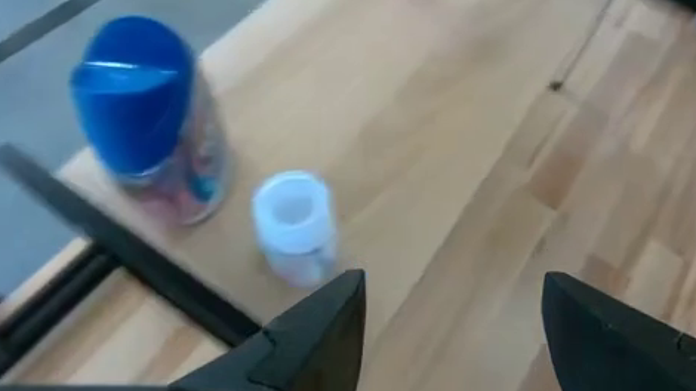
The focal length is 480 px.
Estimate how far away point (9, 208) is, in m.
1.240
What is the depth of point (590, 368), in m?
0.084
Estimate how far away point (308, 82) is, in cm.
30.7
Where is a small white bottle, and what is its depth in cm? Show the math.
Pixel: (292, 214)
Edge pixels: (258, 237), (335, 222)
Size in the image = √((335 - 258)² + (237 - 222)²) = 78 px
Actual size ≈ 3.3 cm
Distance = focal length × actual size / size in the image = 480 × 3.3 / 78 = 20.3 cm
